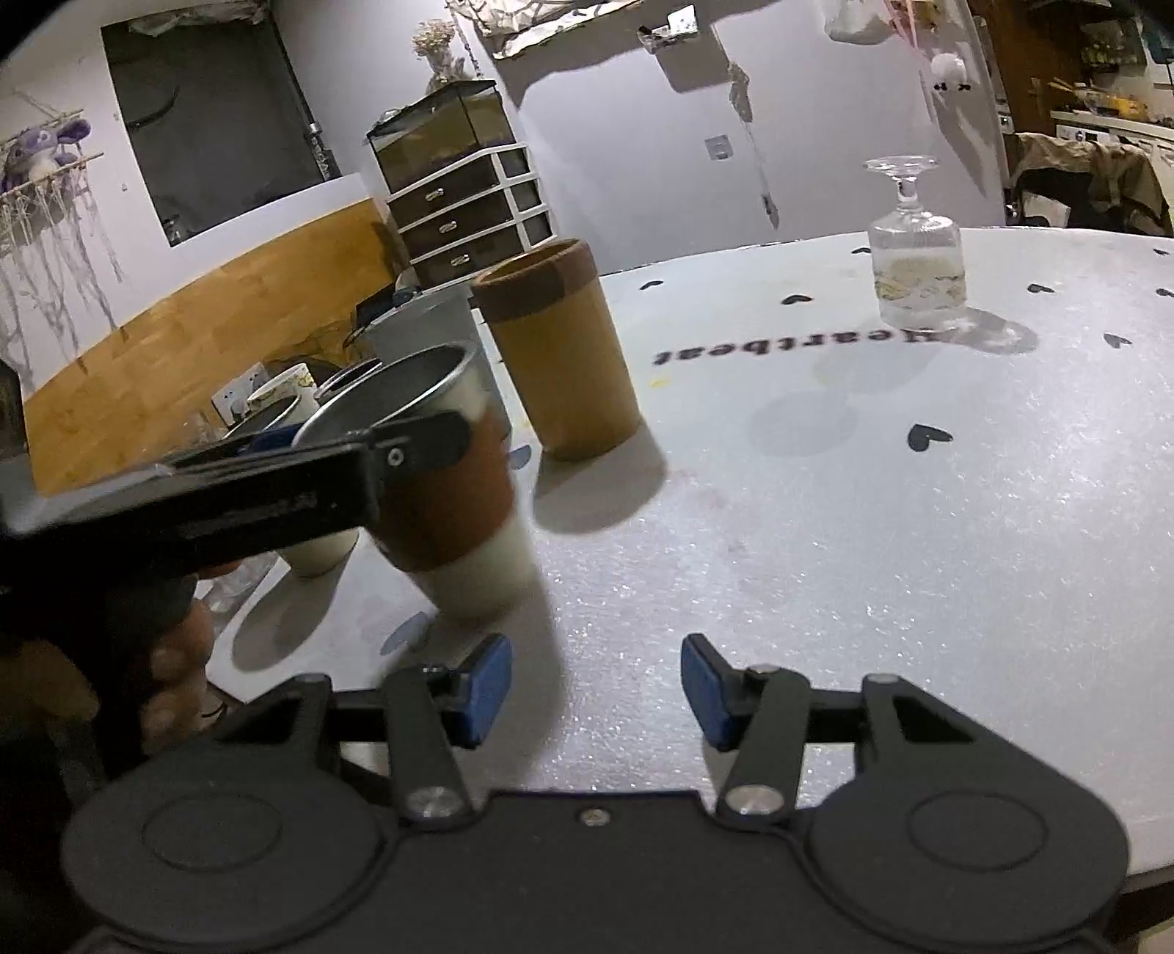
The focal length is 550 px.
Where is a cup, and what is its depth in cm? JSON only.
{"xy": [454, 548], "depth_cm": 21.0}
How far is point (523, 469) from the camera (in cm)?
35.4
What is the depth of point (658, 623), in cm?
21.4
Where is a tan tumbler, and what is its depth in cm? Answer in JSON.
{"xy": [544, 306], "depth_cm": 27.8}
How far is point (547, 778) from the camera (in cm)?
17.2
